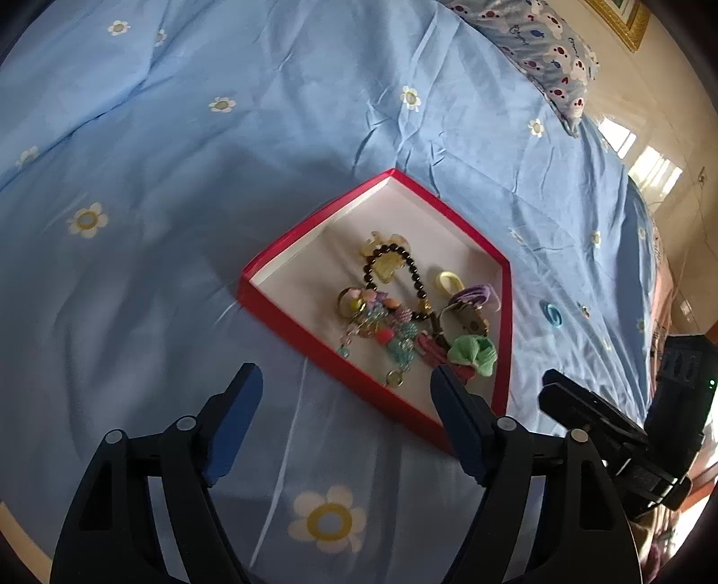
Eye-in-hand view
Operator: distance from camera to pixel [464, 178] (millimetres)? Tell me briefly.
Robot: 475 mm.
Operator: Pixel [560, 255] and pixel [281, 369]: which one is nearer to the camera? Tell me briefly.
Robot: pixel [281, 369]
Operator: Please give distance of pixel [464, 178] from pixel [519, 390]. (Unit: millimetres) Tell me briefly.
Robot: Roughly 399 mm in a straight line.
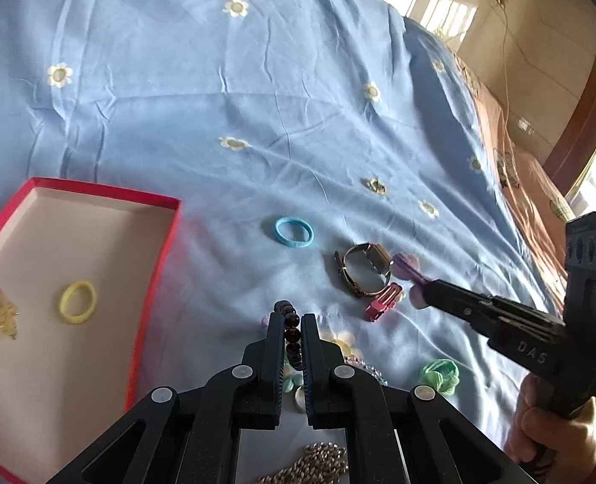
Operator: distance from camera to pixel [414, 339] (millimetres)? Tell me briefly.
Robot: 229 mm.
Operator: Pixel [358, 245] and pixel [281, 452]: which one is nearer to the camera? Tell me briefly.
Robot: pixel [281, 452]
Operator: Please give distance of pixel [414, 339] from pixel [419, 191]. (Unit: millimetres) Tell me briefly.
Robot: Roughly 330 mm in a straight line.
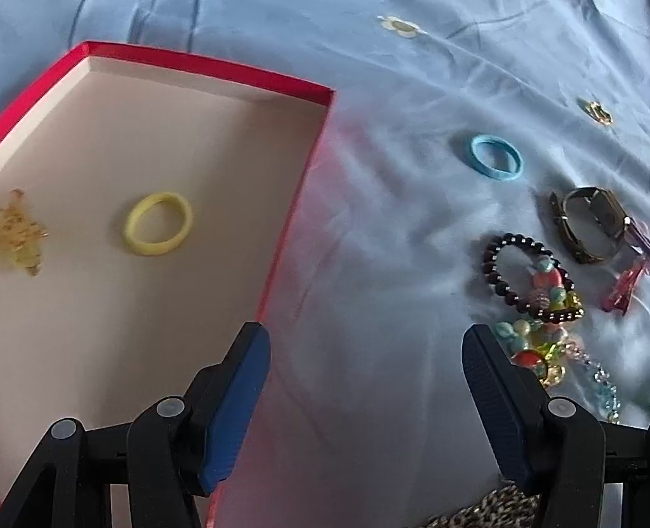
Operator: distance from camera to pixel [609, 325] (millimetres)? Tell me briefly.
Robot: 194 mm.
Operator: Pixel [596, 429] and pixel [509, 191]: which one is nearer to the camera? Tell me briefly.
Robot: pixel [596, 429]
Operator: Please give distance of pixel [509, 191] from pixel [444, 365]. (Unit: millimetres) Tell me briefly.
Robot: Roughly 134 mm in a straight line.
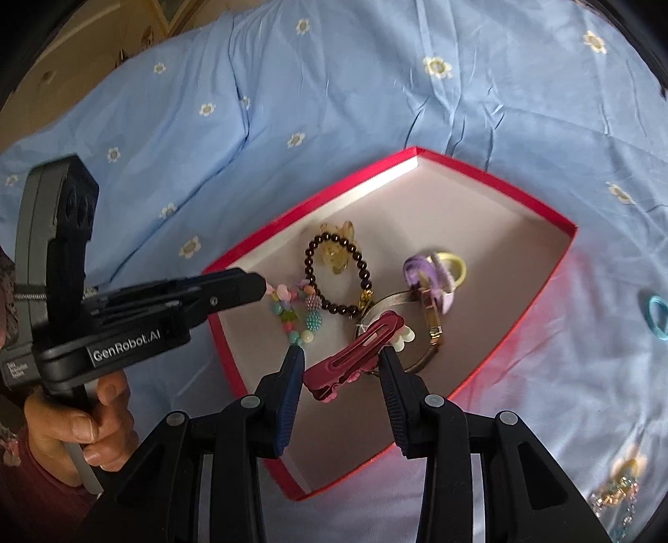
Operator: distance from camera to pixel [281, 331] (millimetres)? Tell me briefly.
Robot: 194 mm.
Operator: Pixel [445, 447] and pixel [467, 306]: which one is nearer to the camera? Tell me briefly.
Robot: pixel [445, 447]
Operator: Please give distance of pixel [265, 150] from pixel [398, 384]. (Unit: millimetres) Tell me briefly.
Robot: Roughly 594 mm in a straight line.
